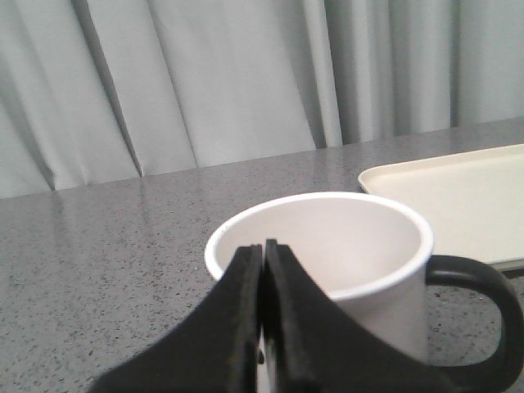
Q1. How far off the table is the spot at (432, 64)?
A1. 99 millimetres.

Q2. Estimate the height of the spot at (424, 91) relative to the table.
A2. 60 millimetres.

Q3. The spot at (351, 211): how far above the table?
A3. 81 millimetres.

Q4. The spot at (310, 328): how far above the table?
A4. 120 millimetres.

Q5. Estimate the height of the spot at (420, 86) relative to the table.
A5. 67 millimetres.

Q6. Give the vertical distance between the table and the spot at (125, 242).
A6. 0 millimetres.

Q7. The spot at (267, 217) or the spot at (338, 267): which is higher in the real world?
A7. The spot at (267, 217).

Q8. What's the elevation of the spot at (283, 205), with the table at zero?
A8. 86 millimetres.

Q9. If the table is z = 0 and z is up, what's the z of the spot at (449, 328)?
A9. 0 millimetres.

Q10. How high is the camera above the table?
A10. 169 millimetres.

